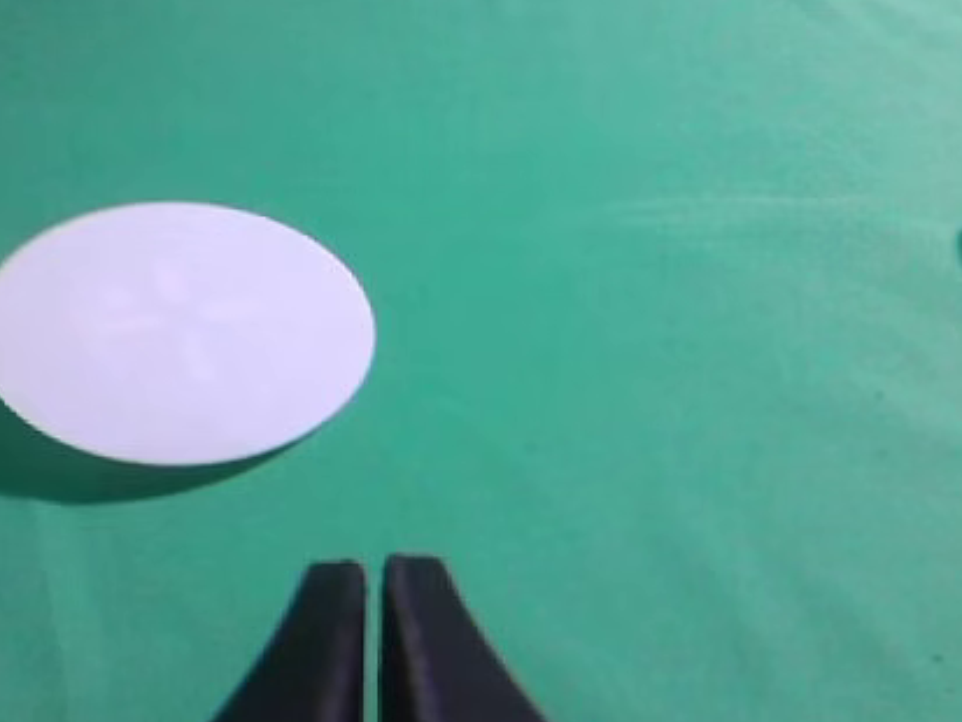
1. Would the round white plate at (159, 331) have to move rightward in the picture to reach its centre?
yes
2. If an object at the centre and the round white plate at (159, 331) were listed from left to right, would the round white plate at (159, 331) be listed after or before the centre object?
before
